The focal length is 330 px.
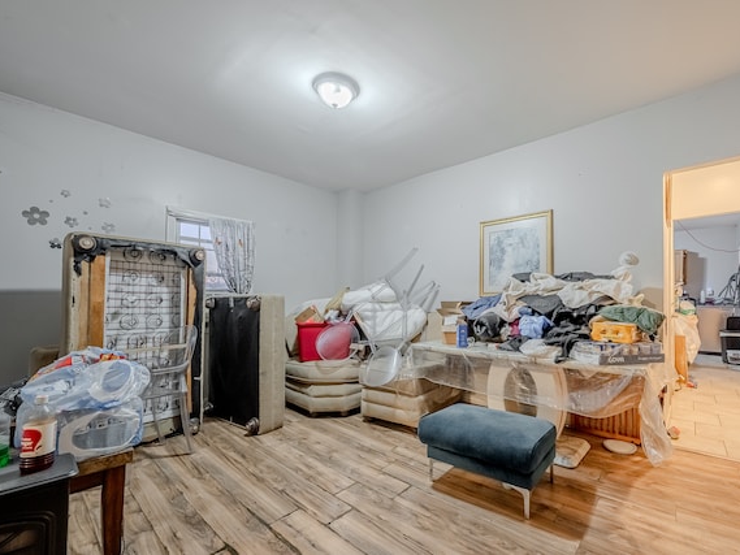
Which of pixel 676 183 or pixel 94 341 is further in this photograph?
pixel 676 183

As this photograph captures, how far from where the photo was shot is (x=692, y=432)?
269 centimetres

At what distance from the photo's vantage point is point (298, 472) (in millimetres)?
2193

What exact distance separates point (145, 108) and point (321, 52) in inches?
67.0

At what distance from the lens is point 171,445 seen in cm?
259

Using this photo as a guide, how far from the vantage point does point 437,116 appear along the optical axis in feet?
9.47

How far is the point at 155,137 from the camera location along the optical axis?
3.28m

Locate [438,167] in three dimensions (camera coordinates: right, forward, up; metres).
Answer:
(0.84, 4.05, 1.34)

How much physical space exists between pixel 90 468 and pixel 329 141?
304 centimetres

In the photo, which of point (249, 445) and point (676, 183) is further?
point (676, 183)

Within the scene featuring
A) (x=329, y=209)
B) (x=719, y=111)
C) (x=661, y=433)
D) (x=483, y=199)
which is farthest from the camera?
(x=329, y=209)

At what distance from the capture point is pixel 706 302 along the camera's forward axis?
6.47m

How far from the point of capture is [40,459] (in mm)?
990

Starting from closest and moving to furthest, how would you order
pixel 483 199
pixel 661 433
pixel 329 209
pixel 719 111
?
pixel 661 433
pixel 719 111
pixel 483 199
pixel 329 209

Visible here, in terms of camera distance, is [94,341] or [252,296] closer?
[94,341]

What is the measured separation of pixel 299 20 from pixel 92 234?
1.97 meters

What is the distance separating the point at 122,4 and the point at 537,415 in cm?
361

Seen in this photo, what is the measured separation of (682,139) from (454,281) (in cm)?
225

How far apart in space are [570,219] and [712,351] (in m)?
5.71

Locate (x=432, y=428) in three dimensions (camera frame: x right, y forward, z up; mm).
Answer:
(377, 2015, -909)

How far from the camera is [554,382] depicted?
2236 mm

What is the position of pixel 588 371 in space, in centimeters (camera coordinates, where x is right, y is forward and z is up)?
(137, 209, -58)

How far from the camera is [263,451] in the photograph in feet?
8.18
